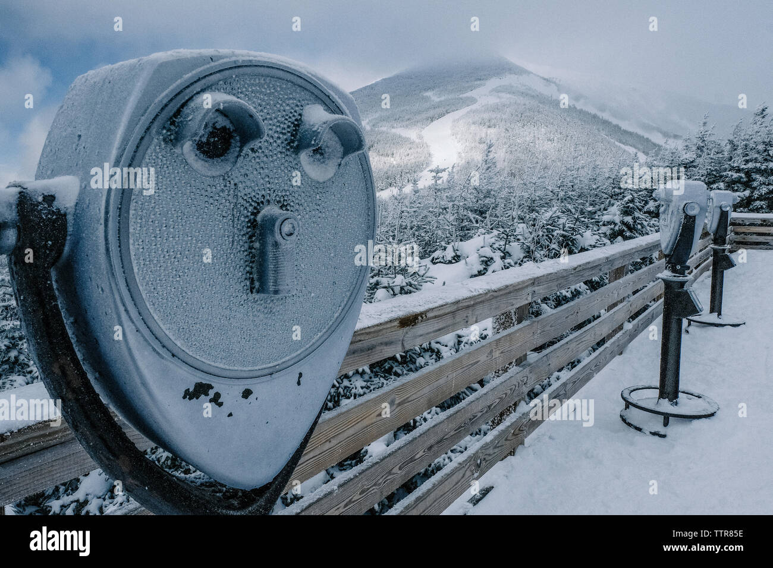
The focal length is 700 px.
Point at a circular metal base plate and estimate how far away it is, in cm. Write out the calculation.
Location: (663, 409)
Opposite edges: (620, 411), (719, 406)
Apparent span = √((719 - 620)² + (411 - 406)²) = 99 px
Actual span ≈ 61.3 cm
Distance from the camera = focal length · actual span / apparent span = 700 · 61.3 / 99 = 433.4 cm
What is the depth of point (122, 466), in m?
1.803
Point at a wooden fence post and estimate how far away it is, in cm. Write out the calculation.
Location: (499, 328)
Opposite edges: (511, 454), (512, 310)
Apparent span = √((512 - 511)² + (454 - 310)²) = 144 px
Actual span ≈ 79.8 cm
Distance from the camera = focal length · actual span / apparent span = 700 · 79.8 / 144 = 387.9 cm
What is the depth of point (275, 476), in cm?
197.5
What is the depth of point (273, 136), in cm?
182.6
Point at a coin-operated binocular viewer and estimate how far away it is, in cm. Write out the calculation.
Location: (675, 308)
Opposite edges: (662, 436), (687, 181)
Apparent span = √((687 - 662)² + (436 - 181)²) = 256 px
Actual span ≈ 156.6 cm
Distance from the camera = focal length · actual span / apparent span = 700 · 156.6 / 256 = 428.2 cm
